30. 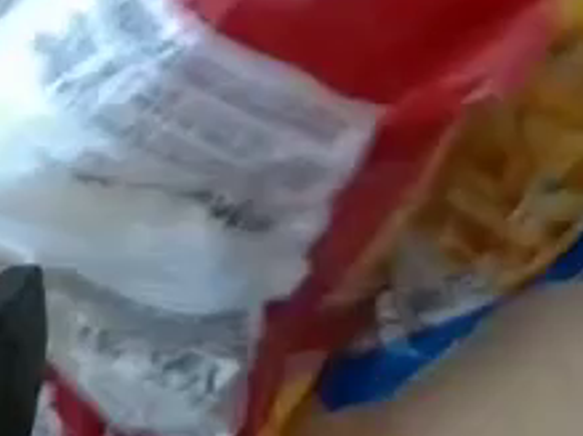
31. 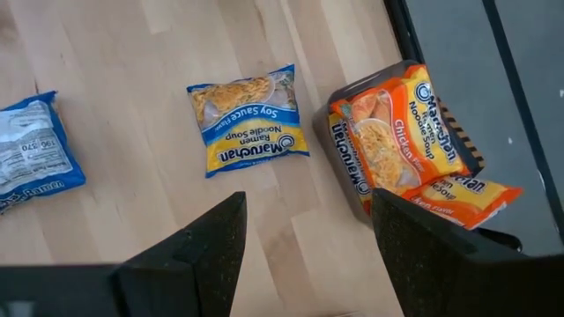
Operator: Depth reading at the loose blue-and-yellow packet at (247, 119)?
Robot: 34.1cm.
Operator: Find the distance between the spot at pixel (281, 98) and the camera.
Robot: 34.7cm.
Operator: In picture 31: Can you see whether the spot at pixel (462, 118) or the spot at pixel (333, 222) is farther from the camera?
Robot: The spot at pixel (462, 118).
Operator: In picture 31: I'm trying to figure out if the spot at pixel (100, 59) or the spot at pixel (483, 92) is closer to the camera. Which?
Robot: The spot at pixel (100, 59).
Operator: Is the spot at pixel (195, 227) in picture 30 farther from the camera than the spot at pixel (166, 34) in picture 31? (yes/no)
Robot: No.
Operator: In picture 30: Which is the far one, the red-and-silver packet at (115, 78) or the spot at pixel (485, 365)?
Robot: The spot at pixel (485, 365).
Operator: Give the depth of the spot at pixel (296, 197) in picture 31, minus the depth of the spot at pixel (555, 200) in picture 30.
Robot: 28.4cm.
